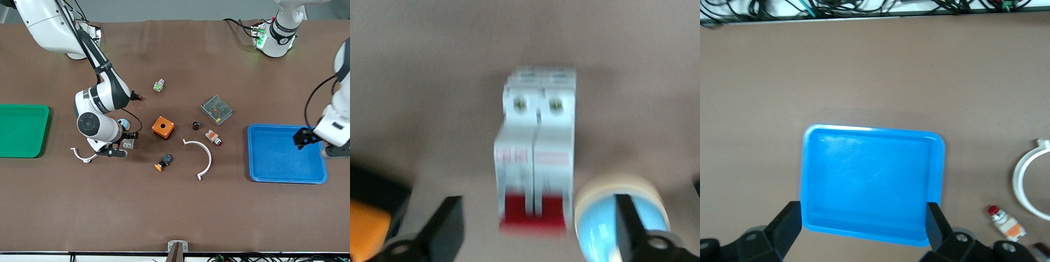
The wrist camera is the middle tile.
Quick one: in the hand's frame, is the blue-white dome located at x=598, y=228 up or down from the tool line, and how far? Down 1.3 inches
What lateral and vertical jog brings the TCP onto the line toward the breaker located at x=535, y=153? Left 0.0 inches, up 1.2 inches
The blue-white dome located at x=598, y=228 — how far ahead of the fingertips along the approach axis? Approx. 1.5 inches
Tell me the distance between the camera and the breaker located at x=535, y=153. Approx. 5.9 inches
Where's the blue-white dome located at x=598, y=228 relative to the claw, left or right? Right
